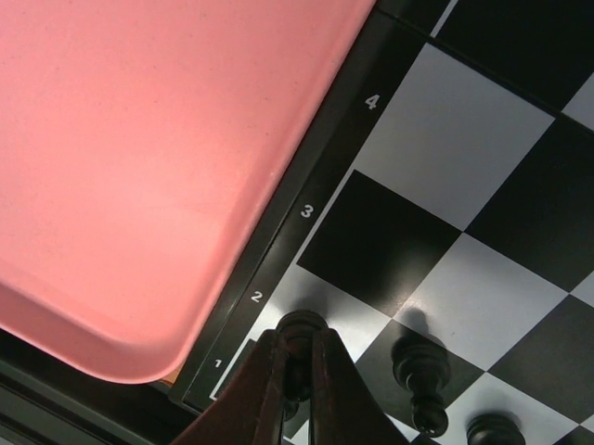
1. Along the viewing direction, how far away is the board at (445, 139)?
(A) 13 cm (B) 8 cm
B
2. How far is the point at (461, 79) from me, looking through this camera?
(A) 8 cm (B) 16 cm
A
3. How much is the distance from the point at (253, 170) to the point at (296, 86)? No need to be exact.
3 cm.
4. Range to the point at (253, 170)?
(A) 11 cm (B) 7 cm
A
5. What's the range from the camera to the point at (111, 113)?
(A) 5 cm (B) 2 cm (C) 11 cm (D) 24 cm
C
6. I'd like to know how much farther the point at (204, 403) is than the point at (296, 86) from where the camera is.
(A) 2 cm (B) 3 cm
B
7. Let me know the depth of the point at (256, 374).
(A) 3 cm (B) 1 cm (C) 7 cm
C
